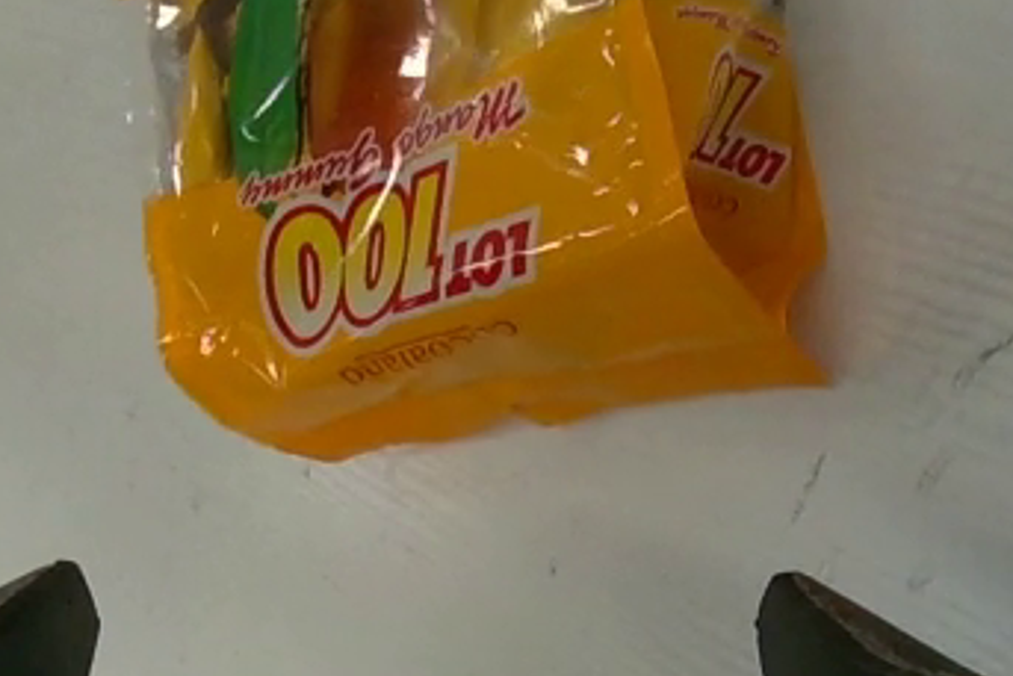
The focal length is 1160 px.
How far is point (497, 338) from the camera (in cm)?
21.5
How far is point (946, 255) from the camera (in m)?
0.217
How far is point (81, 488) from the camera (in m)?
0.380
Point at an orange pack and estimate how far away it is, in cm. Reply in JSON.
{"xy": [488, 175], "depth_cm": 20.7}
